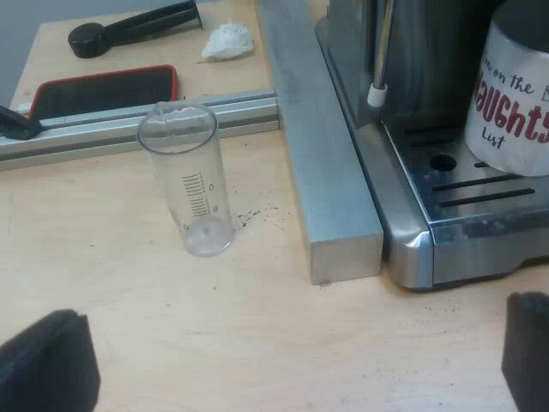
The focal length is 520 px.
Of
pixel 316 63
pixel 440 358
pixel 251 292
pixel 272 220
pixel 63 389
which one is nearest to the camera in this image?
pixel 63 389

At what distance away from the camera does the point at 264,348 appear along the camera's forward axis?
1.154ft

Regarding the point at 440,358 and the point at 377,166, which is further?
the point at 377,166

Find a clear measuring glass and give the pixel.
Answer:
[189, 175]

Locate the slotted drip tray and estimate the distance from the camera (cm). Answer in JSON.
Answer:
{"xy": [480, 196], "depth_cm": 35.6}

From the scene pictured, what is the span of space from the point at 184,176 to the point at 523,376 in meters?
0.257

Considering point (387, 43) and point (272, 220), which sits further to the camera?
point (272, 220)

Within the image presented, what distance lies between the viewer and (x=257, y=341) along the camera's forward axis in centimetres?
35.5

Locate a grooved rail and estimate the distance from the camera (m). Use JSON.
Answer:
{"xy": [129, 130], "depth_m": 0.481}

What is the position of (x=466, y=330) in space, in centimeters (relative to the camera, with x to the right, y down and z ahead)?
(12.3, 7.5, 35.0)

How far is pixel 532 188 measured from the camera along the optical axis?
1.173 feet

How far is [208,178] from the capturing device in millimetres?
345

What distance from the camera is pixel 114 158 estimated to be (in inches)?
19.22

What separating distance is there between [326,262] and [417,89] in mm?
153

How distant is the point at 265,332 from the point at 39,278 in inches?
7.25

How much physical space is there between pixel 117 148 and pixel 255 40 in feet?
0.726

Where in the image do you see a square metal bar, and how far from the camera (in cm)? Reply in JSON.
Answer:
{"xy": [322, 172], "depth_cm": 39.0}

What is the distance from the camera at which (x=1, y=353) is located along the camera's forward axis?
0.097m

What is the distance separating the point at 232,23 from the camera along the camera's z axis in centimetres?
58.7

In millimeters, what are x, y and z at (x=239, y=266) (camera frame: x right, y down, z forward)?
(-32, 36, 397)

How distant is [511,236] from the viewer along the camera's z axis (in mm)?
342

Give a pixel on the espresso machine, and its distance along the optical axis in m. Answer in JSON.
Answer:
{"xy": [412, 51], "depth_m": 0.374}

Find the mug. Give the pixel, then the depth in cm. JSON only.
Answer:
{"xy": [513, 108], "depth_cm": 32.9}
